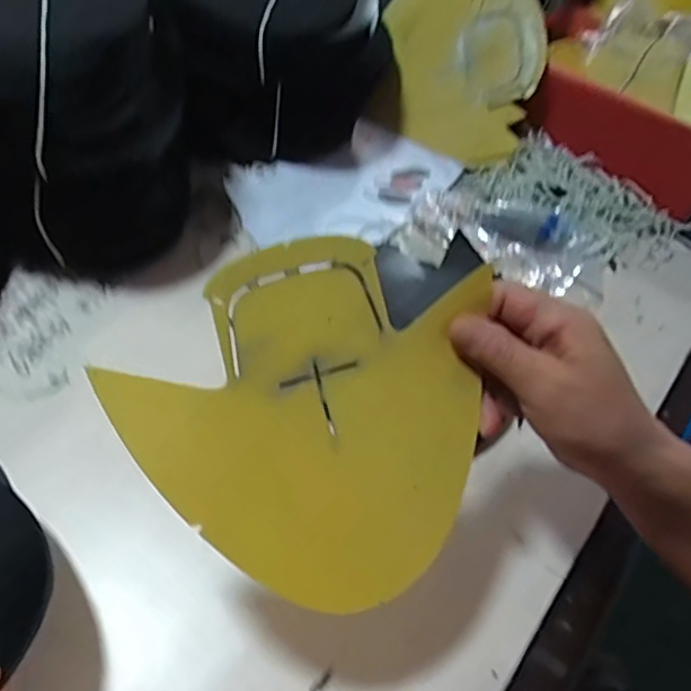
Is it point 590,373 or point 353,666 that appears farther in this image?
point 353,666

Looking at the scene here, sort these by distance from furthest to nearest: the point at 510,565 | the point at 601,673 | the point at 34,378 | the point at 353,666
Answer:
the point at 601,673
the point at 34,378
the point at 510,565
the point at 353,666

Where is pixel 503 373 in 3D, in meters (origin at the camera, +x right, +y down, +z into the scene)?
(0.081, 0.015, 0.326)

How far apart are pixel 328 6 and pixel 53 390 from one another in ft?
1.329

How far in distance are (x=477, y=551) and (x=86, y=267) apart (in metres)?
0.388

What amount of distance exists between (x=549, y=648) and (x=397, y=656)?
97mm

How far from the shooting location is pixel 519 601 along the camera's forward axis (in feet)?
1.293

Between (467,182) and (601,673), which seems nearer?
(601,673)

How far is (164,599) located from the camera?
0.369 m

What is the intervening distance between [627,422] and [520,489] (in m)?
0.138

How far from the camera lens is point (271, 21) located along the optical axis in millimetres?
544

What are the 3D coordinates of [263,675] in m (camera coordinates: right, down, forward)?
(-0.048, 0.195, 0.351)

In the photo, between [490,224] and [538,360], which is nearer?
[538,360]

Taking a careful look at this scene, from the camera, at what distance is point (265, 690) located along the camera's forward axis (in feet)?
1.141

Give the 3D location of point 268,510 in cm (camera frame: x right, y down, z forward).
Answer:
(-3.7, 8.0, 29.4)

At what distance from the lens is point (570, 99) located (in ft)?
1.978

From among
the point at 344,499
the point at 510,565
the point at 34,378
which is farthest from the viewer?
the point at 34,378

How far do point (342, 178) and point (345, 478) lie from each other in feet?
1.341

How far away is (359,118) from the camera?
670mm

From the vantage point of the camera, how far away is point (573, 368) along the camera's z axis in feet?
1.039

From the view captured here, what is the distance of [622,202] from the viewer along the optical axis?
607 millimetres

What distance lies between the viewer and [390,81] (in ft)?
2.164

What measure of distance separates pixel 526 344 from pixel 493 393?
0.116 ft
